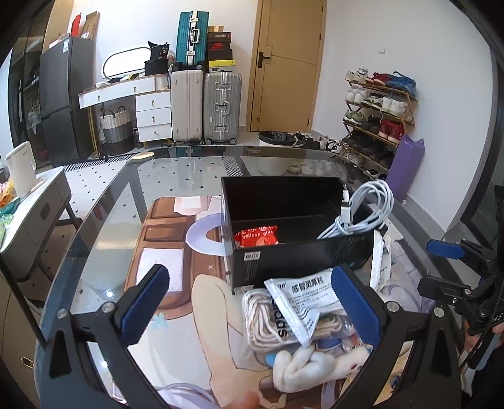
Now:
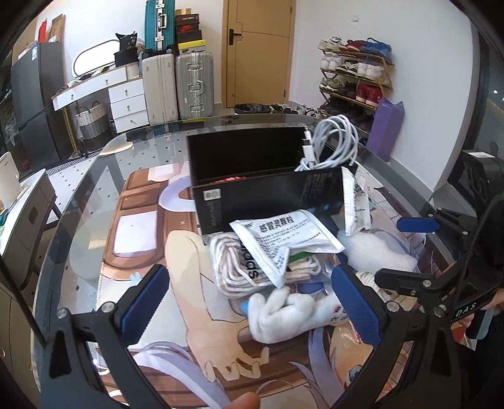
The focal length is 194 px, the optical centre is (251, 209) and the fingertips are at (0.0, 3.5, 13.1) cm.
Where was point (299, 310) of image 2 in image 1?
[321, 368]
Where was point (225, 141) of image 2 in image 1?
[261, 187]
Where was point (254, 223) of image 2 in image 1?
[287, 284]
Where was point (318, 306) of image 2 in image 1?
[337, 364]
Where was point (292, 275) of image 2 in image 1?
[316, 333]
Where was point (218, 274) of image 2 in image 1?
[249, 331]
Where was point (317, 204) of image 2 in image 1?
[344, 262]
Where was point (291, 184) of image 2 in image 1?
[325, 247]
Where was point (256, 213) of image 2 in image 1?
[288, 271]
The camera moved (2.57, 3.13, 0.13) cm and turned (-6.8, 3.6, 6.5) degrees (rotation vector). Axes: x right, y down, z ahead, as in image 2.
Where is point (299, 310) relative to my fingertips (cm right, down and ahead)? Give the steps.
In image 1: (321, 368)
Lens distortion: too large to triangulate
Depth ≈ 11.6 cm
Right of the camera ≈ 3.3 cm
Down from the camera ≈ 6.9 cm
Offset = (right, down, depth) - fingertips = (3.3, 6.9, 11.6) - (0.0, 3.5, 13.1) = (3.3, 3.4, -1.5) cm
Between the fingers? no
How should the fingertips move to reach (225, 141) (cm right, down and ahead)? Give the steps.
In image 1: (261, 187)
Lens distortion: too large to triangulate
Depth ≈ 24.4 cm
Right of the camera ≈ -3.4 cm
Down from the camera ≈ -9.0 cm
Offset = (right, down, depth) - fingertips = (-3.4, -9.0, 24.4) - (0.0, 3.5, 13.1) = (-3.4, -12.5, 11.3) cm
Between the fingers? no
